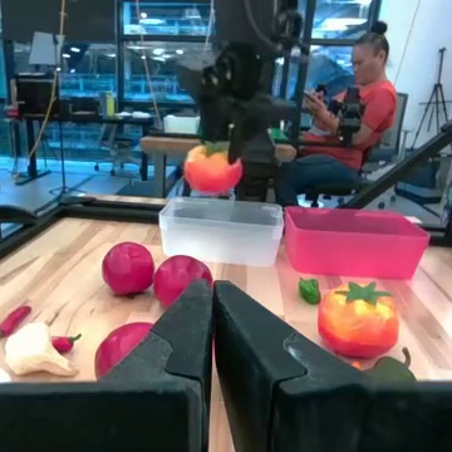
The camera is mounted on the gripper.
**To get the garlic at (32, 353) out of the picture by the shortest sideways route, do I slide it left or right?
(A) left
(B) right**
A

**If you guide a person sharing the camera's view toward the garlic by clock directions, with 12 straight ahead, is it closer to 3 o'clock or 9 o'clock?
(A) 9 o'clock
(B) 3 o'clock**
A

